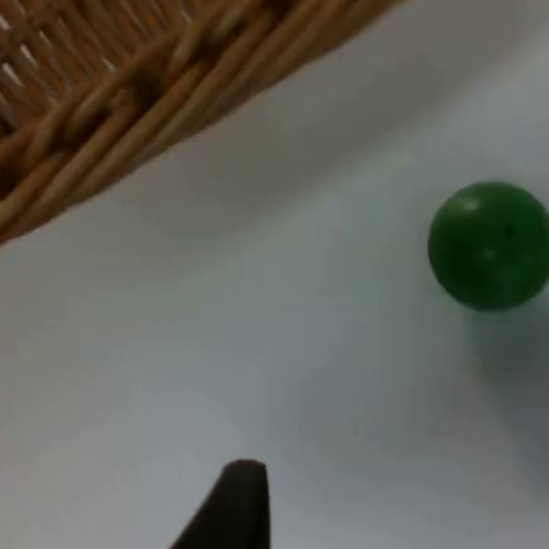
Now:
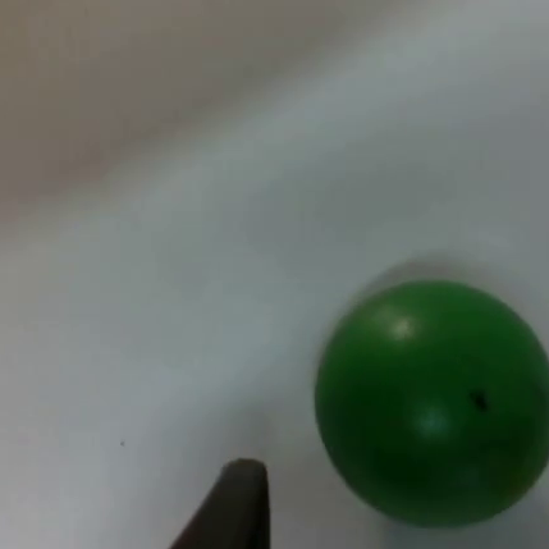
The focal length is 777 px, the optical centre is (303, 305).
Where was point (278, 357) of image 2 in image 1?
[407, 240]
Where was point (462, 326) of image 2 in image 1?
[500, 200]
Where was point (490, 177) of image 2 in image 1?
[523, 135]
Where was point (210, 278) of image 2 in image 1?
[368, 201]
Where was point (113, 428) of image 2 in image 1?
[323, 279]
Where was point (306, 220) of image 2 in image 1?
[418, 167]
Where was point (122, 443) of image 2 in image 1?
[328, 287]
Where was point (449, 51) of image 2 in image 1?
[496, 67]
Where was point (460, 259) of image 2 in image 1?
[507, 182]
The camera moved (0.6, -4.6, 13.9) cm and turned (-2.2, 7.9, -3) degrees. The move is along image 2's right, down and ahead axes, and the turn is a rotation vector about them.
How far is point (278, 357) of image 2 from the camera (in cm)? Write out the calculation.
Same point in image 1: (407, 240)
Lens distortion: small
Without the rotation = (407, 240) rotated by (2.2, -7.9, 3) degrees = (303, 213)
Shift in y = 213 - 357 = -144 px
Pixels from centre = 213 - 305 = -92 px
Depth = (focal length * move down - pixels from centre * move ahead) / shift = (777 * (-4.6) - (-92) * 13.9) / (-144) = (-3574.2 - (-1278.8)) / (-144) = -2295.4 / (-144) = 15.9 cm
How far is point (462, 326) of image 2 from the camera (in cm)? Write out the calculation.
Same point in image 1: (500, 200)
Lens distortion: small
Without the rotation = (500, 200) rotated by (2.2, -7.9, 3) degrees = (396, 180)
Shift in y = 180 - 326 = -146 px
Pixels from centre = 180 - 305 = -125 px
Depth = (focal length * move down - pixels from centre * move ahead) / shift = (777 * (-4.6) - (-125) * 13.9) / (-146) = (-3574.2 - (-1737.5)) / (-146) = -1836.7 / (-146) = 12.6 cm
